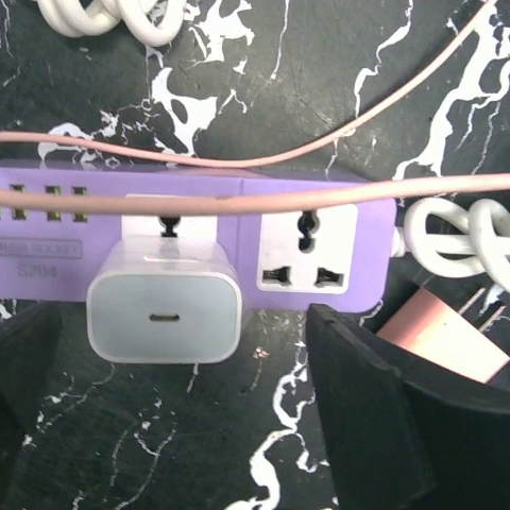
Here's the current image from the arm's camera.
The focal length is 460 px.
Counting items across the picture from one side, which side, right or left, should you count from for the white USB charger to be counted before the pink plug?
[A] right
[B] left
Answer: [B] left
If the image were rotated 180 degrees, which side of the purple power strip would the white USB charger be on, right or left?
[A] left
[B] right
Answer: [A] left
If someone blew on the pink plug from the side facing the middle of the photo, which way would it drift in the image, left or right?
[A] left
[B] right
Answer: [B] right
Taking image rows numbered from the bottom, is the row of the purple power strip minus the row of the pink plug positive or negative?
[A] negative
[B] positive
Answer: [B] positive
